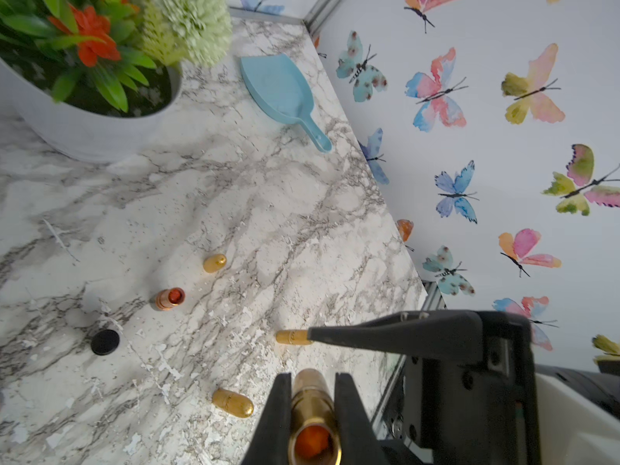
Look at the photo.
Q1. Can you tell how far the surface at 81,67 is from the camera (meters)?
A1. 0.17 m

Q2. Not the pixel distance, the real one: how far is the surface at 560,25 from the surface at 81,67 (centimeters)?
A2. 67 cm

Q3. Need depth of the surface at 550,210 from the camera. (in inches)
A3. 22 in

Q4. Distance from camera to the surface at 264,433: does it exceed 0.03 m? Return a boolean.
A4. true

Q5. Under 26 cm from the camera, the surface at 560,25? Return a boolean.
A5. false

